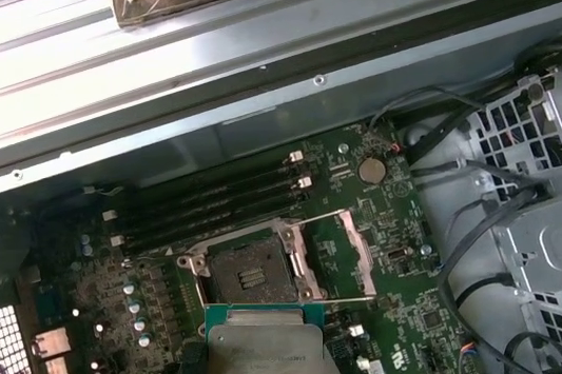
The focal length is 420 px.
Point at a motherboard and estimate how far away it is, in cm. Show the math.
Position in the image: (309, 220)
Opposite edges: (70, 340), (437, 254)
Span in pixels = √((437 − 70)² + (340 − 254)²) = 377 px
Physical span ≈ 28.4 cm
Depth = focal length × physical span / span in pixels = 420 × 28.4 / 377 = 31.6 cm
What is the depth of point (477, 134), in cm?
33.2
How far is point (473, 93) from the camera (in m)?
0.33
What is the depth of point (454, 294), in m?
0.33
